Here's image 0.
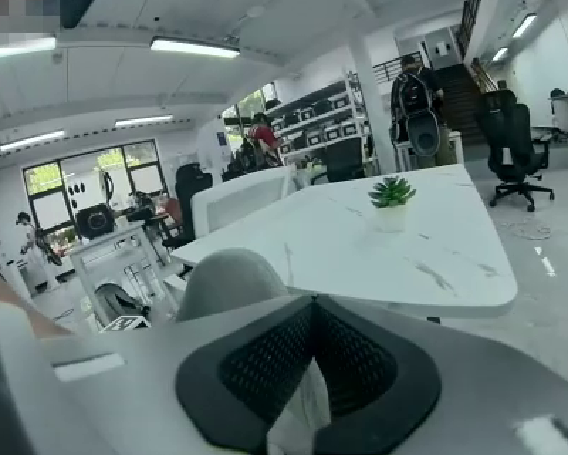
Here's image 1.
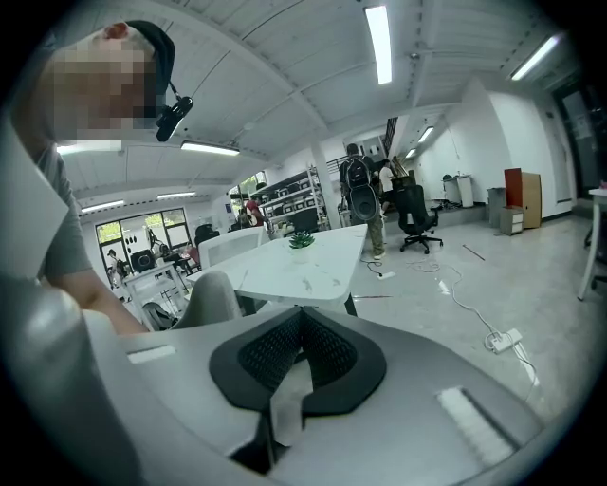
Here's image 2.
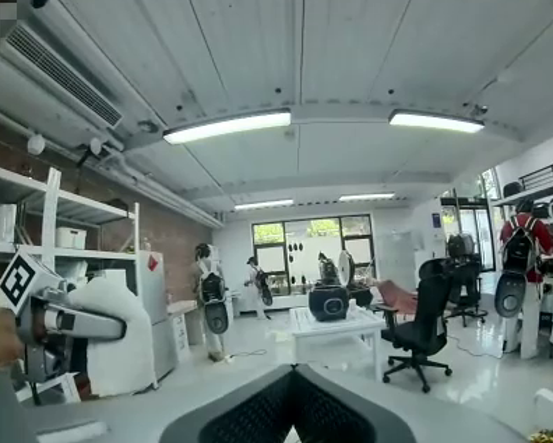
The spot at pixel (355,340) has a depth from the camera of 136 cm.
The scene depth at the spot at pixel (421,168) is 366 cm.
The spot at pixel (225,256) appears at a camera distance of 473 cm.
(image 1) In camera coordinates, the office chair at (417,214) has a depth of 163 cm.
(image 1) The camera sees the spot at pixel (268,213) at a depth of 398 cm.
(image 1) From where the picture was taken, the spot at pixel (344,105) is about 224 cm away.
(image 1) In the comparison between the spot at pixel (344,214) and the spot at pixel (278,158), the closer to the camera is the spot at pixel (344,214).
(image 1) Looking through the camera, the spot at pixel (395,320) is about 91 cm away.
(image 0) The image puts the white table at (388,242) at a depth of 30 cm.
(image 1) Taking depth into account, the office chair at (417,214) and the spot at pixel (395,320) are 145 cm apart.
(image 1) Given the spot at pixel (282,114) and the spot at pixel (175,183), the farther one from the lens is the spot at pixel (175,183).
